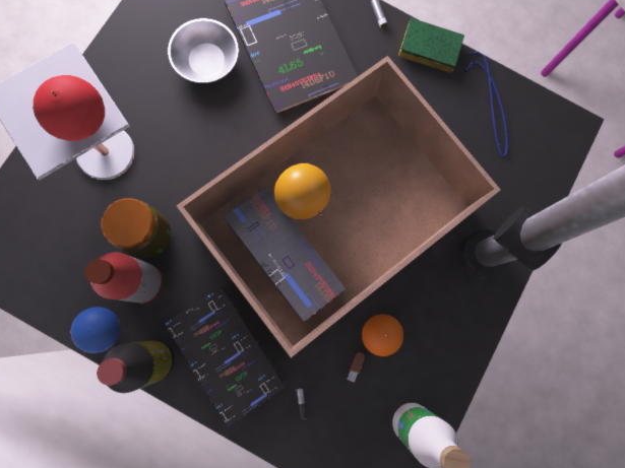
I need to know which is nearer the camera, the book located at (291, 41) or the bottle located at (124, 278). Answer: the bottle
Can you estimate how far the jar located at (135, 227) is from the book located at (291, 41), in cm? Answer: 41.2 cm
depth from camera for pixel (383, 185)
In cm, please. Answer: 84.7 cm
depth from camera for the jar located at (135, 227)
In cm, please. Answer: 72.6 cm
what is distance of the bowl located at (202, 51) to the camera
In cm, please. Answer: 87.8 cm
Depth of pixel (481, 248) from the viewer, in cm? Answer: 77.1 cm
For the log: distance between pixel (383, 185) and the bottle located at (124, 278), in cm? Answer: 42.5 cm
